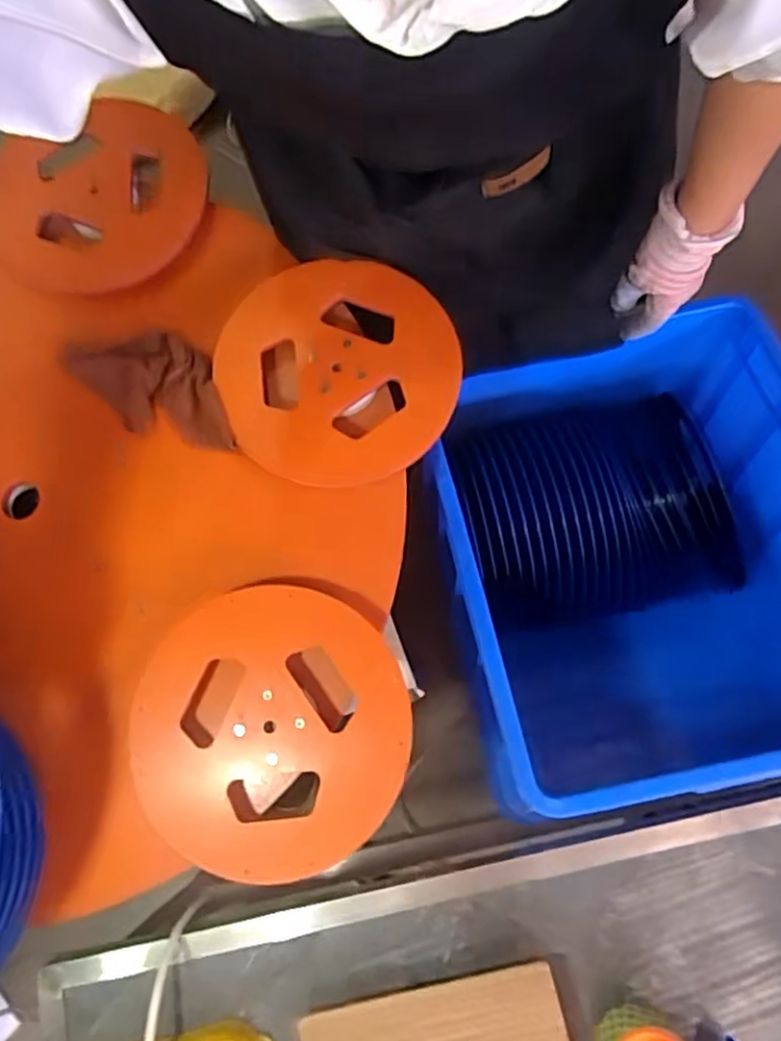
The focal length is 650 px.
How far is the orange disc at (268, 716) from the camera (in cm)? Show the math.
Edges: (268, 584), (268, 885)
True size ≈ 30.1 cm
Size in pixels = 885 - 584 = 301 px
Depth = focal length * true size / size in pixels = 650 * 30.1 / 301 = 65.0 cm
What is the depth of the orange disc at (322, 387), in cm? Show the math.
Edges: (214, 373), (462, 373)
True size ≈ 27.9 cm
Size in pixels = 462 - 214 = 248 px
Depth = focal length * true size / size in pixels = 650 * 27.9 / 248 = 73.1 cm
